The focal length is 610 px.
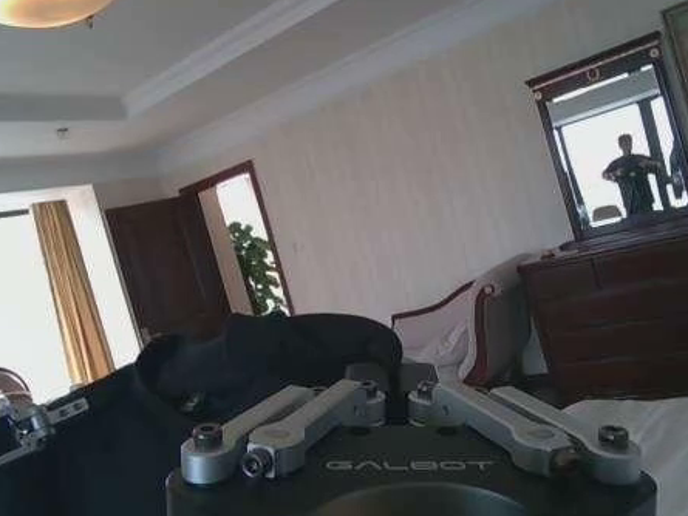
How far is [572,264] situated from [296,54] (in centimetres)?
209.3

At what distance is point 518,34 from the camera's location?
11.446 ft

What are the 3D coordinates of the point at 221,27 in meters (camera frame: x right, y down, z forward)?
(-0.680, -1.290, 3.331)

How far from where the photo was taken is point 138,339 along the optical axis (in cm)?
474.0

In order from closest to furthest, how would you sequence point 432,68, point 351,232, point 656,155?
point 656,155, point 432,68, point 351,232

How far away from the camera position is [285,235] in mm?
4767

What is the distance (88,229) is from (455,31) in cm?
329.3

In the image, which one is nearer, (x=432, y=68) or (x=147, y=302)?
(x=432, y=68)

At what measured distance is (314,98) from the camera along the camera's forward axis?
172.51 inches

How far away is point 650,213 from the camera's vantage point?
3.256 meters

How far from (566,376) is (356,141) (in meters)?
2.096

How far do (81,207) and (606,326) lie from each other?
13.467ft

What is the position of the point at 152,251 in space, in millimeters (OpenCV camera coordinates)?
(-1568, -59, 4989)

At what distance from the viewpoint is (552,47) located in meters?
3.396

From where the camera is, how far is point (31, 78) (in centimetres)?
330.2

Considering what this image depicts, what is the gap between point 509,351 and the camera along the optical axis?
345.0cm

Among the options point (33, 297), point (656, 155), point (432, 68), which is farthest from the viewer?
point (33, 297)

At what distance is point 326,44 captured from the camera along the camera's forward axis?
3.719 m

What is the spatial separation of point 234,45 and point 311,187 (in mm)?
1340

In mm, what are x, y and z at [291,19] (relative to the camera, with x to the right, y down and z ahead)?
(-283, -1289, 3214)

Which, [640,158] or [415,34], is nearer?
[640,158]

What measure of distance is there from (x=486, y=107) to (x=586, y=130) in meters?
0.631
